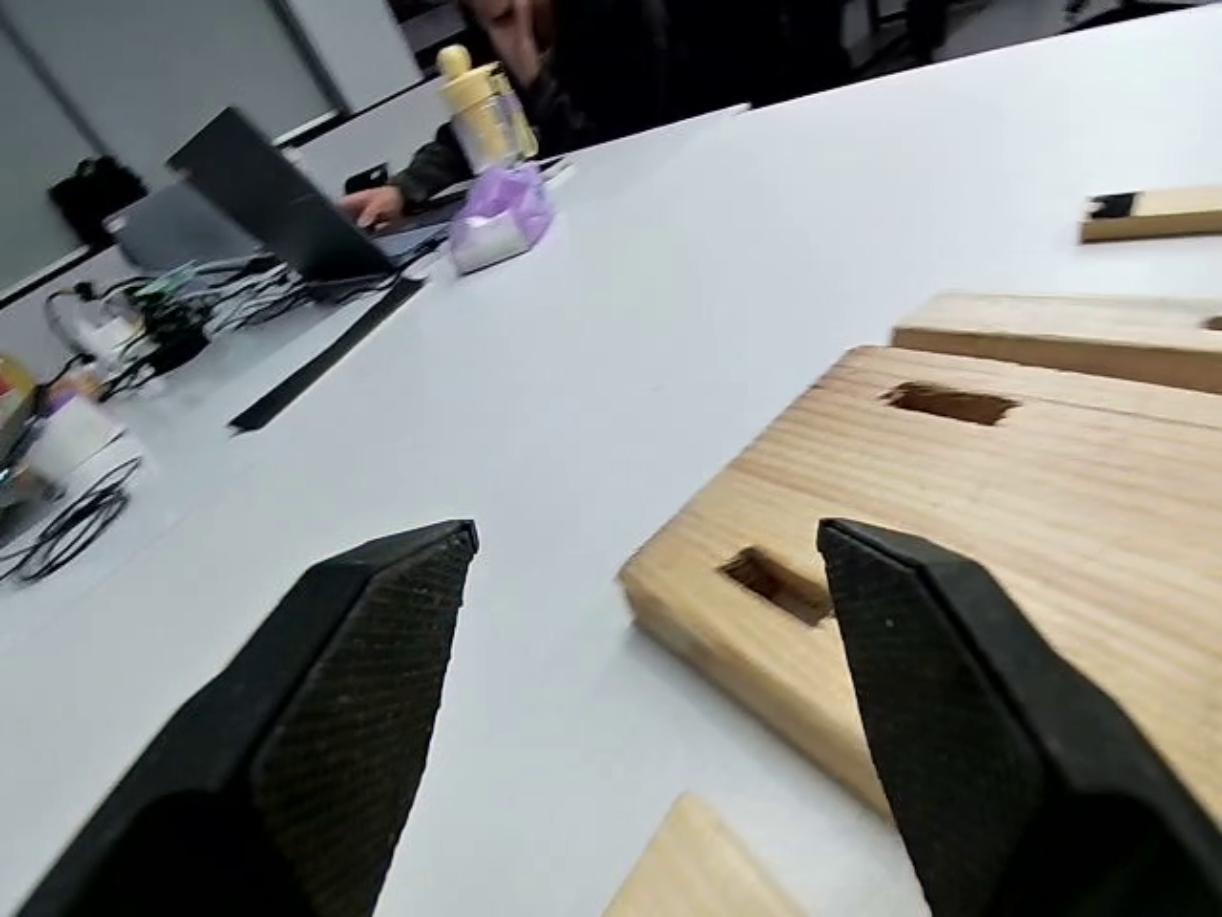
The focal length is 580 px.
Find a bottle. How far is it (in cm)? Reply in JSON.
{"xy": [493, 134], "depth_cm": 75.1}
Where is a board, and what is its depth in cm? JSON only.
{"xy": [1075, 482], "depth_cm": 15.7}
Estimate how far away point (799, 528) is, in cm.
17.9
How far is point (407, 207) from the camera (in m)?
1.10
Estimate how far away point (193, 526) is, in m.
0.42
